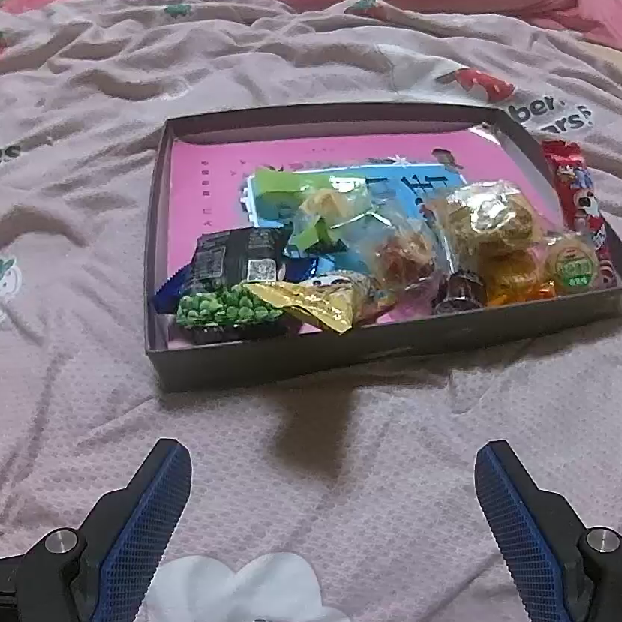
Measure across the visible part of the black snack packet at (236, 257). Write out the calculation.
Actual span ≈ 4.5 cm
Opposite edges: (191, 265), (284, 249)
Span in the image = sqrt((284 - 191)^2 + (265 - 249)^2) = 94 px
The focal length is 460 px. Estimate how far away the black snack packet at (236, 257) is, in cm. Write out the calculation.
Distance from the camera = focal length * actual span / span in the image = 460 * 4.5 / 94 = 22.0 cm
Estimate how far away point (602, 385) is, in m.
0.242
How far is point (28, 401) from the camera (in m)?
0.199
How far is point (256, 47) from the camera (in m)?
0.457
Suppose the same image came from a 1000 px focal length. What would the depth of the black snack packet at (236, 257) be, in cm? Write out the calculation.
Distance from the camera = focal length * actual span / span in the image = 1000 * 4.5 / 94 = 47.9 cm
